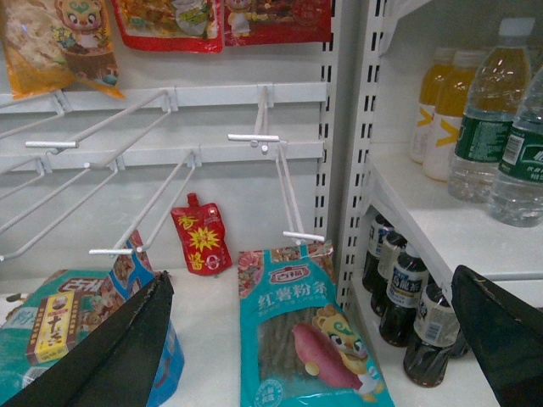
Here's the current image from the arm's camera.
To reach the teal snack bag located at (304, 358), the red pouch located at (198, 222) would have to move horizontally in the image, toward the right.
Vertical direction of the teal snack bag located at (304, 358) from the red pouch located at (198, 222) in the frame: down
